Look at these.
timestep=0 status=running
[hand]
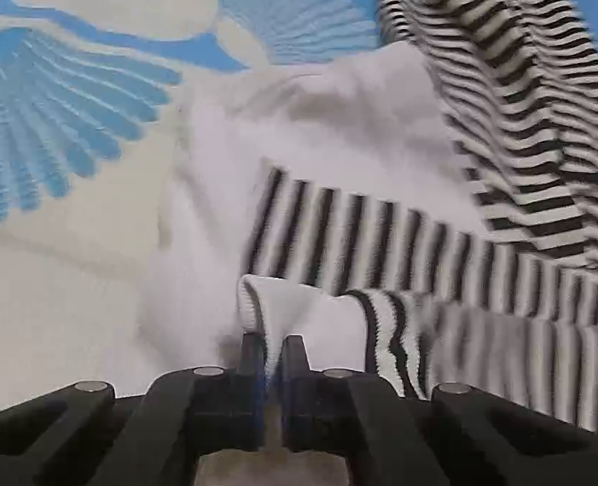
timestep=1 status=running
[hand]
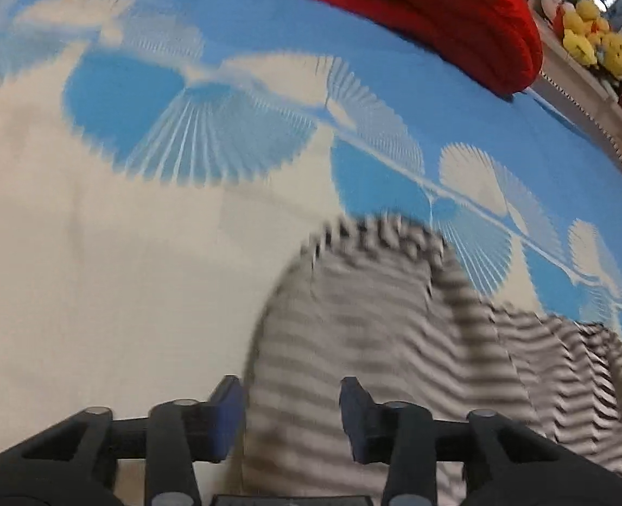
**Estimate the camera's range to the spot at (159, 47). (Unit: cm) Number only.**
40.4

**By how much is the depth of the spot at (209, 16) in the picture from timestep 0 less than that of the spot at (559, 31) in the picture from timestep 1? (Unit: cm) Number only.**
86.2

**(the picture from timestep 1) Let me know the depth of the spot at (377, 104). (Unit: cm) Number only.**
52.0

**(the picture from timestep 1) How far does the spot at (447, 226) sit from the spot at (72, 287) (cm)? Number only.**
38.9

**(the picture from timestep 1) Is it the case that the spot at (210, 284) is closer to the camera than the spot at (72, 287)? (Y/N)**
N.

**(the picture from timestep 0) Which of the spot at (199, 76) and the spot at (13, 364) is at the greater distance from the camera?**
spot at (199, 76)

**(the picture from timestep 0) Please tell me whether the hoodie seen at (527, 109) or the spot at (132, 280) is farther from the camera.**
hoodie seen at (527, 109)

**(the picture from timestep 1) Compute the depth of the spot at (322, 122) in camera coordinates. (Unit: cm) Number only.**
44.4

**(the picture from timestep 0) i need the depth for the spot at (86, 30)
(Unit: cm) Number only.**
29.8

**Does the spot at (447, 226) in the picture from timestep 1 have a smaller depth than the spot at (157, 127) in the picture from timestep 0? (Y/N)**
N.

